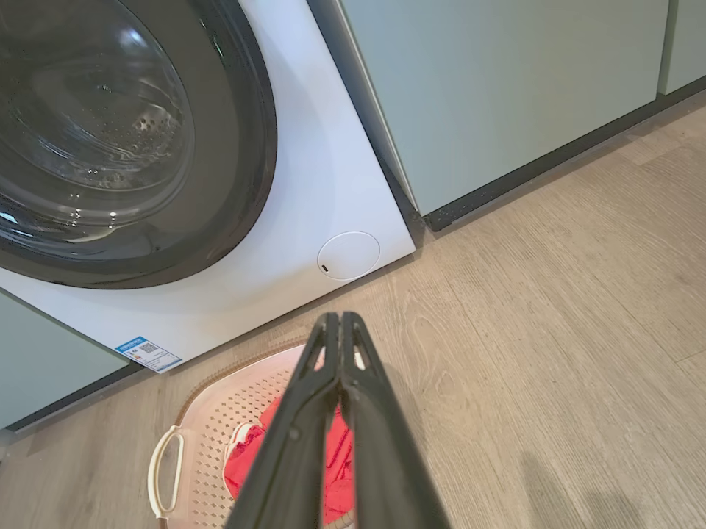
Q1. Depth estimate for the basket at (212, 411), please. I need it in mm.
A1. 523 mm from the camera.

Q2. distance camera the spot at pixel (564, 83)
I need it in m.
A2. 0.536 m or so.

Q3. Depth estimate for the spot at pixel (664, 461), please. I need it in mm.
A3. 379 mm from the camera.

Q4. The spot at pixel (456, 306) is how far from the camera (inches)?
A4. 23.7 in, roughly.

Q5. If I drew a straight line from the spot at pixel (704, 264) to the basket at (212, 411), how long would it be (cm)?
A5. Approximately 70.6 cm.

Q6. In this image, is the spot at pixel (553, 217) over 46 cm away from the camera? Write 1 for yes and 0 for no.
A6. 1

